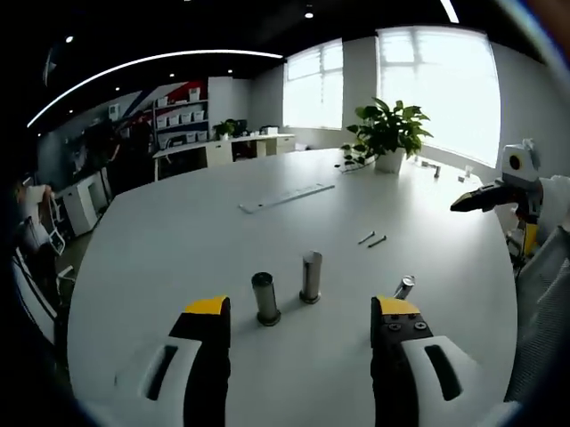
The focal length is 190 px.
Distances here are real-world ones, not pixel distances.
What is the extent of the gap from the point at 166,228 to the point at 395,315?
0.427 m

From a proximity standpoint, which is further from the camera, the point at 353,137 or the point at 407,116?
the point at 353,137

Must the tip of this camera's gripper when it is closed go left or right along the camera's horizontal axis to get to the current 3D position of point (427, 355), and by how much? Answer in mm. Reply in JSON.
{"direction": "right", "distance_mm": 47}

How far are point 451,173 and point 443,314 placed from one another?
131.9cm

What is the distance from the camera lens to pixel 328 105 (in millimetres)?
2913

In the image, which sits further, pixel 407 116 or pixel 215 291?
pixel 407 116

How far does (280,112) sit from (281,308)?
449.6cm

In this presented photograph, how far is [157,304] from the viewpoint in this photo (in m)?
0.176

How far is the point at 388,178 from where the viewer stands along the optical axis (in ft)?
2.299

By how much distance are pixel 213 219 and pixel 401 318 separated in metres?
0.385

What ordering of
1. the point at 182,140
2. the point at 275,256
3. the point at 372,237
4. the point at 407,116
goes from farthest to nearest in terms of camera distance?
the point at 182,140 > the point at 407,116 > the point at 372,237 > the point at 275,256

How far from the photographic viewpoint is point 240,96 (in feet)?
14.416

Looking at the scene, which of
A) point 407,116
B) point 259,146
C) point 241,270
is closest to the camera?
point 241,270

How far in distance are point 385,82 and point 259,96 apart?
139.76 inches

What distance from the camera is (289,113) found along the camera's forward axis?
3.719 meters

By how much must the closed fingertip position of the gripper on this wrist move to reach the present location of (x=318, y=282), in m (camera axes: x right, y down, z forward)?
(0.020, 0.012, 0.080)

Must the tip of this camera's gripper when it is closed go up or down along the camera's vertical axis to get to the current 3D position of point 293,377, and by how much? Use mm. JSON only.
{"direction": "down", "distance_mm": 85}

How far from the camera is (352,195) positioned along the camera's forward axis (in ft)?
1.668

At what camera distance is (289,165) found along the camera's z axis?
83.6cm

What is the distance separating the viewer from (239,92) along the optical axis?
14.221 feet

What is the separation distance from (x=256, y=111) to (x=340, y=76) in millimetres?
2889

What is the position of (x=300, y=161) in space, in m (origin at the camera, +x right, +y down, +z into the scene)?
(0.019, -0.281, 0.915)

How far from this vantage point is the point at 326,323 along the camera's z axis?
0.179m

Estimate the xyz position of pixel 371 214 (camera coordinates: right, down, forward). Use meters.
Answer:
(0.170, -0.007, 0.405)

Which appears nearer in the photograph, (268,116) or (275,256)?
(275,256)

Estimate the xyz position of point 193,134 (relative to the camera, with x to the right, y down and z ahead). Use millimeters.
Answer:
(-2673, -2154, 4039)

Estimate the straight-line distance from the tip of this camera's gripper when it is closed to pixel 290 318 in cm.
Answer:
8.8
